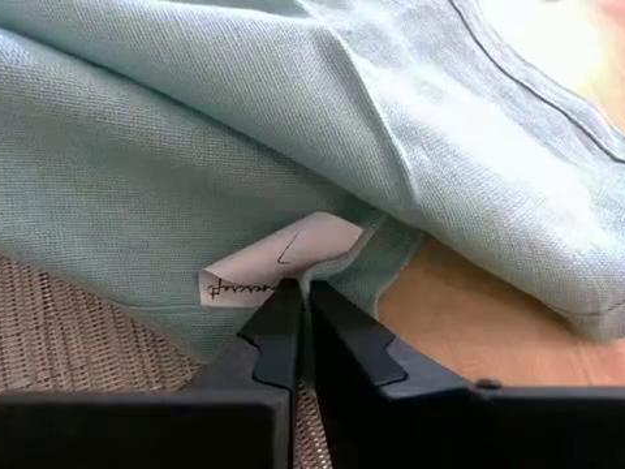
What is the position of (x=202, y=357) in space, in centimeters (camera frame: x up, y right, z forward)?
(-2.9, -2.6, 9.8)

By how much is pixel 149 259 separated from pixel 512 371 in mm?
93

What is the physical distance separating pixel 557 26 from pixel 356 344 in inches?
5.73

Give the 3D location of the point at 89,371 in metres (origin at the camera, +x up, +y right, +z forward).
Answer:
(-0.032, -0.052, 0.094)

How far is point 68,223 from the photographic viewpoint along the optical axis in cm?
9.2

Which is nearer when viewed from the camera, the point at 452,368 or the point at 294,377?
the point at 294,377

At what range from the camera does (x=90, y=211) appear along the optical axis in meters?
0.093

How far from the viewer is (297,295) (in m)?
0.095

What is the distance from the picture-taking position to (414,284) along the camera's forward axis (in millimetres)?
113

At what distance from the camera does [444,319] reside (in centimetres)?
11.1

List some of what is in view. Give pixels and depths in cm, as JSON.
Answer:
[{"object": "small white tag", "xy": [277, 265], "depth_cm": 10.3}]

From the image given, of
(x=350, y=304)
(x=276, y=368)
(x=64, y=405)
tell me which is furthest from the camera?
(x=350, y=304)

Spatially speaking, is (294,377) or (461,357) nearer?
(294,377)

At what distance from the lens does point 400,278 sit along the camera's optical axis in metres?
0.113

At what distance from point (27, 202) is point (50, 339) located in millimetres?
33

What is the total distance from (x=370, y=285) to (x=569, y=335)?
0.176 feet

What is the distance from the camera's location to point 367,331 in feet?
0.256

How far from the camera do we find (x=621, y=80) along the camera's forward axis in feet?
0.487
